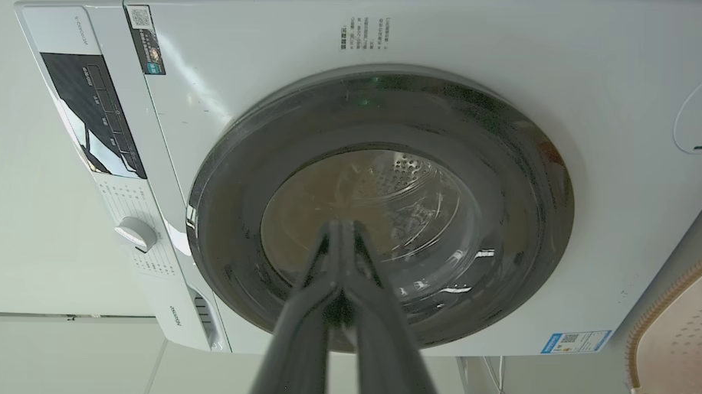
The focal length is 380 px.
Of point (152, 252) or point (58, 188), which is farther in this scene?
point (58, 188)

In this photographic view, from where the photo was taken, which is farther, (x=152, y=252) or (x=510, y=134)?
(x=152, y=252)

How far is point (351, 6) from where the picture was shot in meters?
0.355

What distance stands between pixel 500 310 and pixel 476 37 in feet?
1.325

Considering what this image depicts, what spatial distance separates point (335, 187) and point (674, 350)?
1.608ft

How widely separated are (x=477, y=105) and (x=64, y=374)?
1.869 metres

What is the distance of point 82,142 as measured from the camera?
443mm

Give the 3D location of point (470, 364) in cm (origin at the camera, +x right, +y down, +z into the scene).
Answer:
(46.8, 65.9, 146.8)

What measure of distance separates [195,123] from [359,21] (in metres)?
0.209

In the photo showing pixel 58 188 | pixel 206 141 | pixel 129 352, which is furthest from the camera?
pixel 129 352

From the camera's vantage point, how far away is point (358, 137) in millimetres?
407

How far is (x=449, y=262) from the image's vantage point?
59.2 centimetres

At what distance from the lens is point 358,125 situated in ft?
1.280

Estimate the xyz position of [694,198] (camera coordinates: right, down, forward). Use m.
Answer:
(0.461, 0.002, 0.508)

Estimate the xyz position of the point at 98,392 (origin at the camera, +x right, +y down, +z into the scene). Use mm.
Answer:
(-979, 760, 1373)

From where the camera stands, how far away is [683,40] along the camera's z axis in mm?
385

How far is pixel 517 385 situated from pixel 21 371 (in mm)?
1935

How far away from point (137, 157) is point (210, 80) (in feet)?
0.483

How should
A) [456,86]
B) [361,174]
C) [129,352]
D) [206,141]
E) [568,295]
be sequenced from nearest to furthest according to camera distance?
[456,86] → [206,141] → [361,174] → [568,295] → [129,352]

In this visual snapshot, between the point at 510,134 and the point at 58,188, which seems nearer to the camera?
the point at 510,134

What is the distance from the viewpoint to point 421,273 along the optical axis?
0.627 meters

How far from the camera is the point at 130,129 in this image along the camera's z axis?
0.429 metres

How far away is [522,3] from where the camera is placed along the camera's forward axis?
1.181ft
